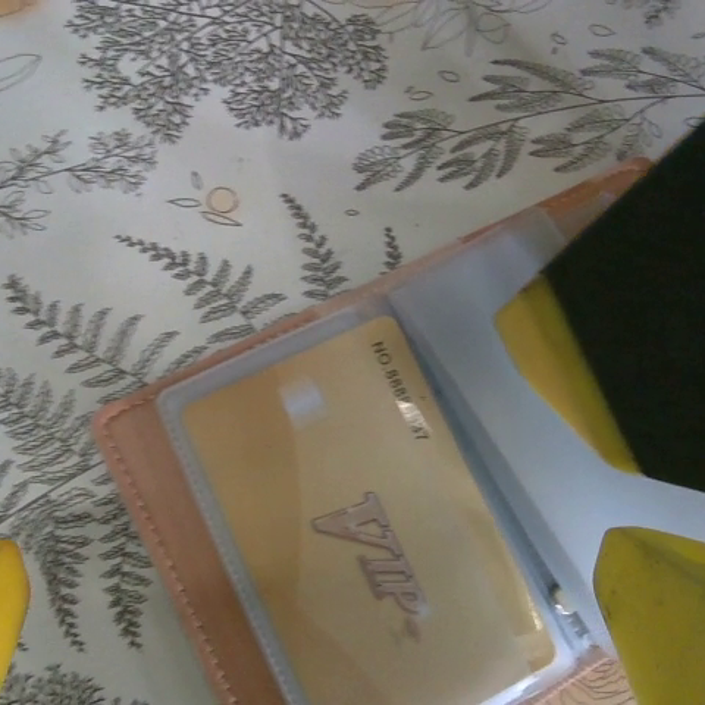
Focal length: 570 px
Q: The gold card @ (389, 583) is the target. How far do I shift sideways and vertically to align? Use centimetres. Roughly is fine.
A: Right: 2 centimetres / down: 3 centimetres
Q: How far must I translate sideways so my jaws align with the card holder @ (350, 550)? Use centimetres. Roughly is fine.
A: Right: 1 centimetre
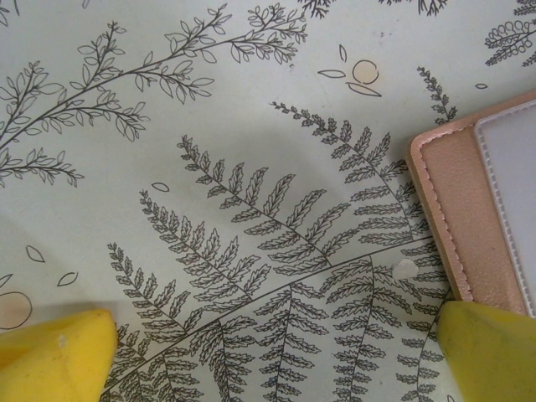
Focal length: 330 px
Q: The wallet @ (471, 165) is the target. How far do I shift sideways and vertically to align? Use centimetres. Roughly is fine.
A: Right: 5 centimetres / up: 4 centimetres
